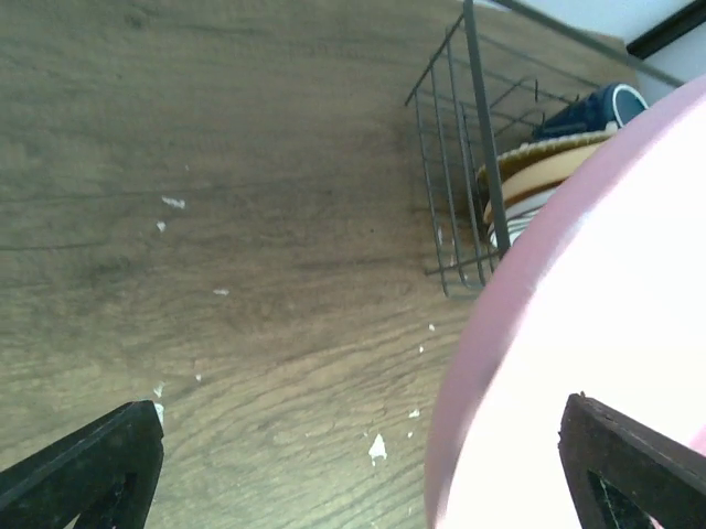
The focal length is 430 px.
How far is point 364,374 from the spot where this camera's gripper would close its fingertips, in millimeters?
250

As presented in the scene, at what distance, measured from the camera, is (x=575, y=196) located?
8.2 centimetres

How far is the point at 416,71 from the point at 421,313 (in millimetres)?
256

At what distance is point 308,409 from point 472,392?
0.815 ft

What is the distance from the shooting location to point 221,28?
352 millimetres

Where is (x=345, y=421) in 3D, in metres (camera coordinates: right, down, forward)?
(-0.009, 0.115, 0.323)

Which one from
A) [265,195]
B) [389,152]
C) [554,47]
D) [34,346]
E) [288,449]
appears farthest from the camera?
[554,47]

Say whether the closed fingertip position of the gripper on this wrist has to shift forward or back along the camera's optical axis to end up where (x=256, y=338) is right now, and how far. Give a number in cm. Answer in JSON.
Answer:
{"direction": "forward", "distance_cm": 21.1}

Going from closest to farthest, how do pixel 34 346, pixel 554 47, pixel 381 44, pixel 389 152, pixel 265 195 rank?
pixel 34 346, pixel 265 195, pixel 389 152, pixel 381 44, pixel 554 47

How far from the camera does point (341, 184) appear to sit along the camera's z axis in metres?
0.372

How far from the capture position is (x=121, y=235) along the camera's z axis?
0.921ft

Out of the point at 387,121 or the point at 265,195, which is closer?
the point at 265,195

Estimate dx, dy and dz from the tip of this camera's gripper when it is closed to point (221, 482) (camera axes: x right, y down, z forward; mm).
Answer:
(-88, 102, 179)

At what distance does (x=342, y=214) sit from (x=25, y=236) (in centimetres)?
21.7

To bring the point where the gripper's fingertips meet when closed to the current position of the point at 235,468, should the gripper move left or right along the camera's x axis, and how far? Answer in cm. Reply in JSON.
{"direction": "left", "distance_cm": 8.0}

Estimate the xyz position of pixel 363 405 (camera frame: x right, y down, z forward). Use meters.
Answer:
(0.005, 0.106, 0.333)

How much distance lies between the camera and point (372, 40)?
0.430 m

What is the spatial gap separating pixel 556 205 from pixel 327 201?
0.287 m

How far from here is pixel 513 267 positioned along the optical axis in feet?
0.280

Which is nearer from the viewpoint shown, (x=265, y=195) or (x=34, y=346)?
(x=34, y=346)

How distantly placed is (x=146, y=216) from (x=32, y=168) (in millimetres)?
70

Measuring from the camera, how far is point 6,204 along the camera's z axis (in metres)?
0.254

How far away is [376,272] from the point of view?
36.7 cm

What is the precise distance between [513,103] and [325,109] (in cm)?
26.0

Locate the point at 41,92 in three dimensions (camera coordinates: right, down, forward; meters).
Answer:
(-0.206, -0.115, 0.278)

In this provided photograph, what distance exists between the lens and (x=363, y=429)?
32.9 cm

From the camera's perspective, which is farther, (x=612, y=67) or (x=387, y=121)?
(x=612, y=67)
